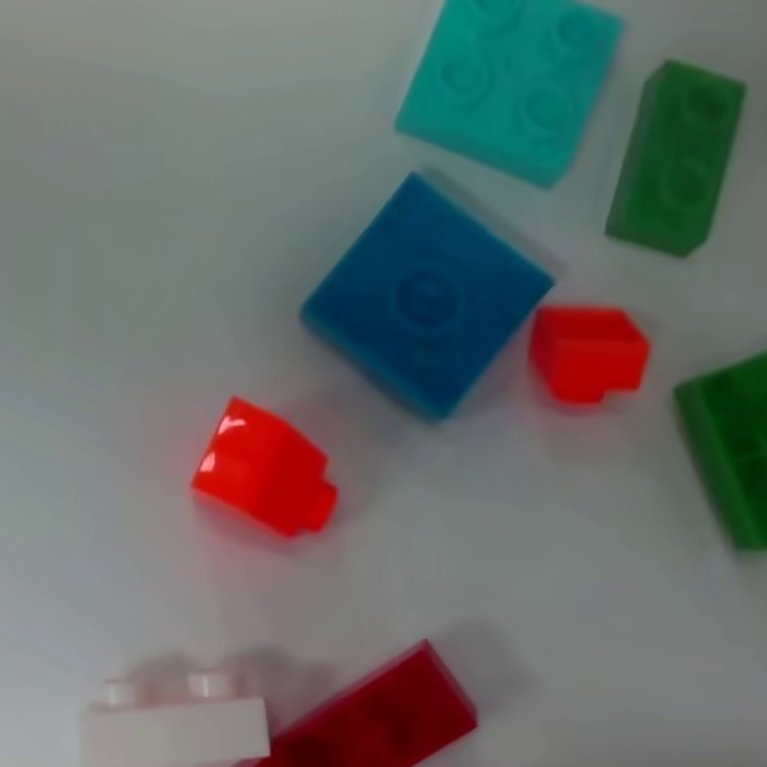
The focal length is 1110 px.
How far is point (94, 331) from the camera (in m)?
0.202
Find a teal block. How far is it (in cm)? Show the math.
Location: (511, 81)
Opposite edges: (431, 40), (594, 106)
Apparent span = sqrt((594 - 431)^2 + (106 - 40)^2) = 176 px
Real span: about 3.2 cm
Distance = focal length * real span / apparent span = 1110 * 3.2 / 176 = 20.2 cm
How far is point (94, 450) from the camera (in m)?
0.200
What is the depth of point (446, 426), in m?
0.202
